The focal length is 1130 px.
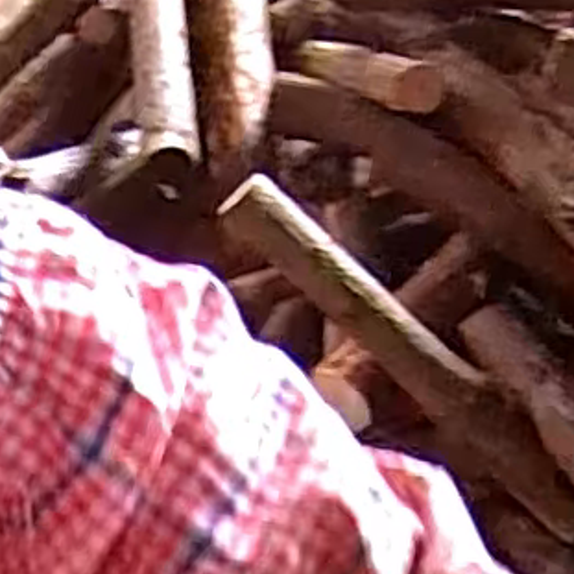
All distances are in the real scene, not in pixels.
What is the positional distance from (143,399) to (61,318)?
0.094ft

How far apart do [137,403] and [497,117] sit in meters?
1.180

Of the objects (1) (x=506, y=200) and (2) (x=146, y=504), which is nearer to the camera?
(2) (x=146, y=504)

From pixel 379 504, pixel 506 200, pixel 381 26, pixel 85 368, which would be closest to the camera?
pixel 85 368

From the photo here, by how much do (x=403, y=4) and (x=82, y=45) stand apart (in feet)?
2.073

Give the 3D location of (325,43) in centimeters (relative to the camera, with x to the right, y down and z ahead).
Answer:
(6.2, -39.0, 179.6)

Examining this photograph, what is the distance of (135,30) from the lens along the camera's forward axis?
5.832 ft

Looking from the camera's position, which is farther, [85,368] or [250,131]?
[250,131]

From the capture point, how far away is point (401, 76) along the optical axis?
144.6 centimetres

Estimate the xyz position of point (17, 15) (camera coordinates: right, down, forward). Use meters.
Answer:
(-0.492, -0.496, 2.006)

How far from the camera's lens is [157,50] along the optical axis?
1702 millimetres

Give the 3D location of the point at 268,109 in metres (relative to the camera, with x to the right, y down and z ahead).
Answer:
(-0.028, -0.268, 1.698)

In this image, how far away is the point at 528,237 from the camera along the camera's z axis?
1.401m

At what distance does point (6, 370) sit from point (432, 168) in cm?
125.7

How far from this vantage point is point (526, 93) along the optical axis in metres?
1.308

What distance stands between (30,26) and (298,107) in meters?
0.599

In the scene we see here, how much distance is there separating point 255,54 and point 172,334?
1563 mm

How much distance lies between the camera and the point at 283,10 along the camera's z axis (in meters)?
1.858

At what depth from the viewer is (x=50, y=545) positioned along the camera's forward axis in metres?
0.292

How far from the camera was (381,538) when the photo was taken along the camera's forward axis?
30.7 cm

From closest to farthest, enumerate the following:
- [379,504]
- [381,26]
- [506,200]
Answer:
1. [379,504]
2. [506,200]
3. [381,26]

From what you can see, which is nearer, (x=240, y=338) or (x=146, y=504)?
(x=146, y=504)

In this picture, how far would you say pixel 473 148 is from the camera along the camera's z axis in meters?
1.443
